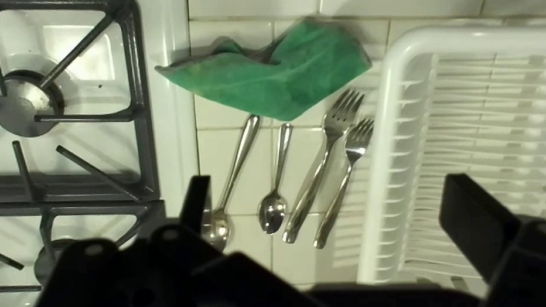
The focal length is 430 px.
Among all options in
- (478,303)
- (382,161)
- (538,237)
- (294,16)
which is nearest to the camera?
(478,303)

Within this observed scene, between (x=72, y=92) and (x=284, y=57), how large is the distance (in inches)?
9.07

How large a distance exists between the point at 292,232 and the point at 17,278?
1.218 ft

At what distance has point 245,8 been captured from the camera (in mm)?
388

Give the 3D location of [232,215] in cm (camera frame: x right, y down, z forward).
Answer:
(-4.9, 7.4, 50.9)

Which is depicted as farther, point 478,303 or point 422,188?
point 422,188

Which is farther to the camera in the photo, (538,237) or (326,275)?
(326,275)

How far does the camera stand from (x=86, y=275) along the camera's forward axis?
0.10 metres

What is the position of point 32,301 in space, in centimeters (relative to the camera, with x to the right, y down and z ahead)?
(-32.3, 19.9, 56.7)

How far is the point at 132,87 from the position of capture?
0.42 m

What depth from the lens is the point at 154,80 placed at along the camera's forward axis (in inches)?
16.61

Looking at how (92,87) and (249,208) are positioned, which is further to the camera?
(249,208)

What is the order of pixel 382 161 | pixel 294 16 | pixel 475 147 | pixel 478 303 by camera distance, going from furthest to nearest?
pixel 475 147
pixel 294 16
pixel 382 161
pixel 478 303

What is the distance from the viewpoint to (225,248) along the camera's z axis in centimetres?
53.3

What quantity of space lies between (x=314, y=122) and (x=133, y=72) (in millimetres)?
192

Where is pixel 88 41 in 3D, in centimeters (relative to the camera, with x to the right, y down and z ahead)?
(-17.7, -10.8, 39.9)

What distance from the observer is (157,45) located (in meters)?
0.40

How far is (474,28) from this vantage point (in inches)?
11.51

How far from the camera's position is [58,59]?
16.62 inches

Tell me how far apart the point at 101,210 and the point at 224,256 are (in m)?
0.43

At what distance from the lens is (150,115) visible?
0.44 metres

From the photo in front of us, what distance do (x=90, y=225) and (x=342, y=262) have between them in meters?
0.32

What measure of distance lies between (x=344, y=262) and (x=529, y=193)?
225 mm
